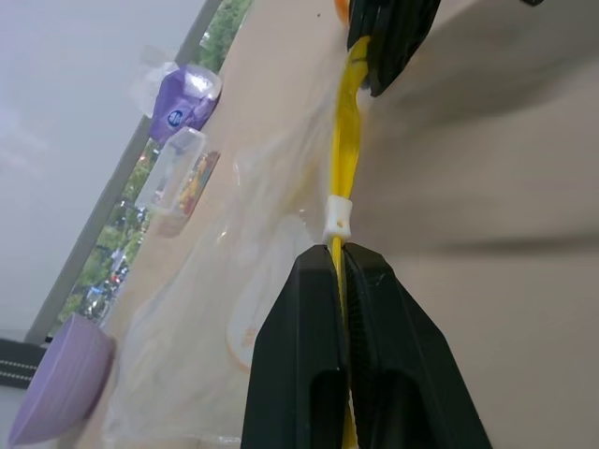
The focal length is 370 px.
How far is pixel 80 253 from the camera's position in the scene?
0.610m

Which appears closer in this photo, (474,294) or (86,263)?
(474,294)

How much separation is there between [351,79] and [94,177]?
61.8 cm

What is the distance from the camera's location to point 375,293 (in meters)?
0.071

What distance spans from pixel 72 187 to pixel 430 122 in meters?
0.633

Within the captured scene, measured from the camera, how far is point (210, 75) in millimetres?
512

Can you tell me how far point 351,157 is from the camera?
123 millimetres

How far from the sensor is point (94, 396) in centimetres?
33.4

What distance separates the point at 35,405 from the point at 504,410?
36.1 centimetres

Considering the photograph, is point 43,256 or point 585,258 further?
point 43,256

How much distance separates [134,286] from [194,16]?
569 mm

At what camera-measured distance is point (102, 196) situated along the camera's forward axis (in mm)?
630

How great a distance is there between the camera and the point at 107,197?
63.3cm

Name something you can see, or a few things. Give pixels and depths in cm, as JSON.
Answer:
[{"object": "small white slider", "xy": [336, 216], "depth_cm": 10.4}]

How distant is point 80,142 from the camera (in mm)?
613

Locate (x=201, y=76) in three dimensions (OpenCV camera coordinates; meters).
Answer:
(-0.135, -0.210, 0.501)

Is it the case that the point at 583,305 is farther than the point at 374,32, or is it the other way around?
the point at 374,32

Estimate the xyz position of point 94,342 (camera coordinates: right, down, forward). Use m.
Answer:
(-0.196, 0.108, 0.349)
